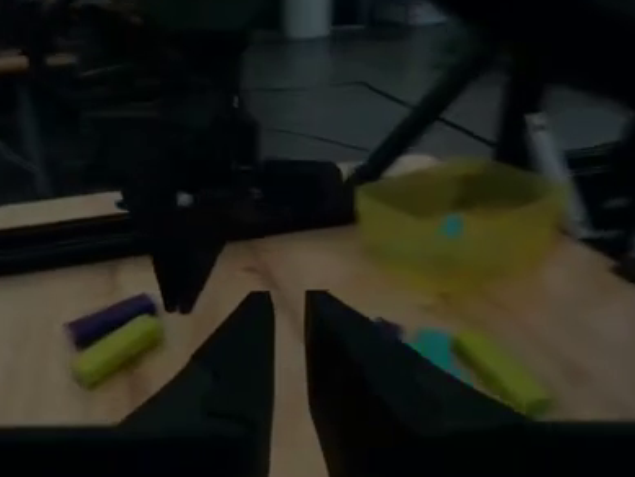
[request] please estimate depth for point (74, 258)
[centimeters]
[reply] 52.0 cm
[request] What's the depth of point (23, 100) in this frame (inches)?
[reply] 98.4 in
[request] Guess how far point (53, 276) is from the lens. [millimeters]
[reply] 500 mm
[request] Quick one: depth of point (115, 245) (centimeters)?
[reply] 53.3 cm
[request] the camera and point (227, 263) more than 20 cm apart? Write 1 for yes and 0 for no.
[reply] 1
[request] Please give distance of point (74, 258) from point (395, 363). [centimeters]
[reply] 51.6 cm
